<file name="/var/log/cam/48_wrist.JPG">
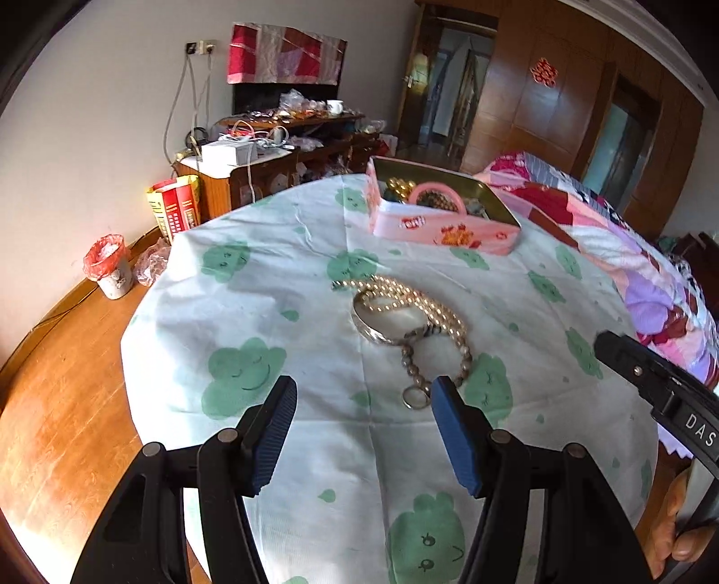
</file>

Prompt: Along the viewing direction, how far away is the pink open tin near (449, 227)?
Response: Maybe 30.4 cm.

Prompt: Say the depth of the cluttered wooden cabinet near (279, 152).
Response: Depth: 107.7 cm.

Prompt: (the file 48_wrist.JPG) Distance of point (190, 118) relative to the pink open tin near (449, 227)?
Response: 142.9 cm or so.

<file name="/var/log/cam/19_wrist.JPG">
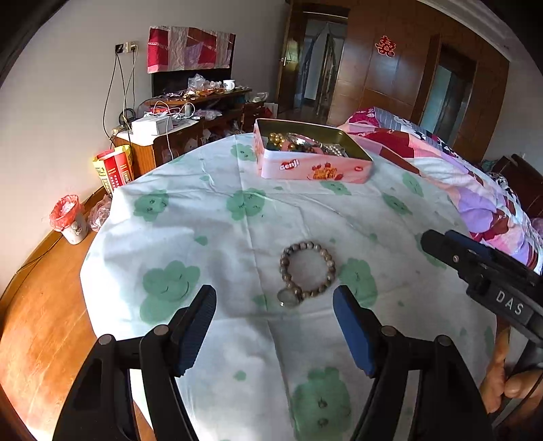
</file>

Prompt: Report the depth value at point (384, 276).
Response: Approximately 20.3 cm.

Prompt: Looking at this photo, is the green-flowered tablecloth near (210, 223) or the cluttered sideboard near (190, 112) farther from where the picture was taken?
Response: It's the cluttered sideboard.

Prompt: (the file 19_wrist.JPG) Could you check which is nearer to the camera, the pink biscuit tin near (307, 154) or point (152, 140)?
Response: It's the pink biscuit tin near (307, 154).

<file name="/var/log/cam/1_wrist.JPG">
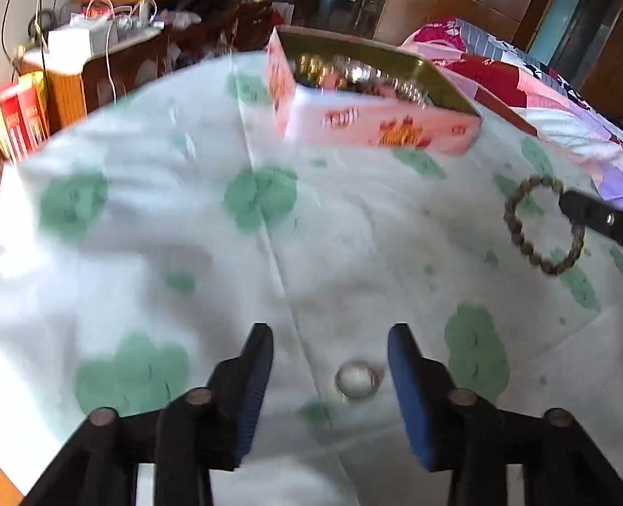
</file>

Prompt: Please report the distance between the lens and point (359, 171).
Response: It's about 25.1 cm away.

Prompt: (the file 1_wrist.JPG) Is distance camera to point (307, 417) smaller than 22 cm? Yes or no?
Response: Yes

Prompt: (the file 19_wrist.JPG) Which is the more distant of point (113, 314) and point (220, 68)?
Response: The farther one is point (220, 68).

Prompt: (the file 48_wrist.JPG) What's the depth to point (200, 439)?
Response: Somewhere near 12.4 cm.

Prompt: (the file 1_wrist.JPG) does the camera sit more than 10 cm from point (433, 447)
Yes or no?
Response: No

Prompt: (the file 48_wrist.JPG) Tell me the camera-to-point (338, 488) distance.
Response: Roughly 12.1 cm from the viewpoint.

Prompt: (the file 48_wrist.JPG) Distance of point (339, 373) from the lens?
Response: 17.9 cm from the camera.

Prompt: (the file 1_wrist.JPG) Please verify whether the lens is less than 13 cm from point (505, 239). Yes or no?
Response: No

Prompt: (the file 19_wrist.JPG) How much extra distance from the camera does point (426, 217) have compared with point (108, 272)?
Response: Point (426, 217) is 15.2 cm farther back.

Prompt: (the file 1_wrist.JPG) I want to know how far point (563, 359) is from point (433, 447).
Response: Around 18.6 cm, point to point.

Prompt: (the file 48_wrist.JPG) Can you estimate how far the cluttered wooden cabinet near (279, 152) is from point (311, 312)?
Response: I get 117.7 cm.

